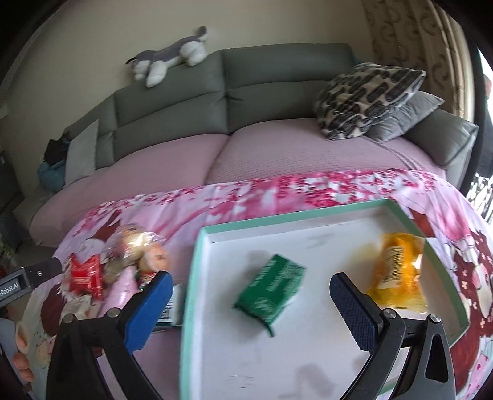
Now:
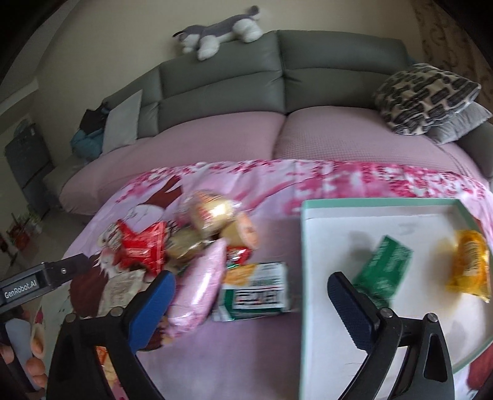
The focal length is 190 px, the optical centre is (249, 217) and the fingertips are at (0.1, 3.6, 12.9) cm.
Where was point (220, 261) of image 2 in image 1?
[130, 285]
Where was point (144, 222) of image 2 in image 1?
[91, 254]
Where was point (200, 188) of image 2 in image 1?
[131, 222]
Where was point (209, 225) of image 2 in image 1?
[127, 255]
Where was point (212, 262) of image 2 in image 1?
[123, 286]
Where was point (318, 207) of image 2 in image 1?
[218, 232]
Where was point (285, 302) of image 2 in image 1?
[173, 318]
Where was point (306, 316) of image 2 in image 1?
[187, 330]
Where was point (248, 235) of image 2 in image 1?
[157, 262]
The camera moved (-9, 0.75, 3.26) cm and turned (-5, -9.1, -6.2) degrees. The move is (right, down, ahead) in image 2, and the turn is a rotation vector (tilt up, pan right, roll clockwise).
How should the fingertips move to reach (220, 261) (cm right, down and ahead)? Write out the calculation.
Match in image 1: (130, 285)
Lens distortion: too large to triangulate
Depth ≈ 17.6 cm
Right of the camera ≈ -2.8 cm
Down from the camera ≈ 4.2 cm
Offset = (right, down, depth) − fingertips = (-2.8, 4.2, 17.6) − (0.1, 3.6, 12.9) = (-2.9, 0.6, 4.7) cm
Between the fingers? no
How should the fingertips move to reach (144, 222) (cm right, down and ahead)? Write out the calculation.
Match in image 1: (91, 254)
Lens distortion: too large to triangulate
Depth ≈ 29.2 cm
Right of the camera ≈ -18.2 cm
Down from the camera ≈ 1.0 cm
Offset = (right, down, depth) − fingertips = (-18.2, 1.0, 29.2) − (0.1, 3.6, 12.9) = (-18.3, -2.6, 16.3) cm
Between the fingers? no
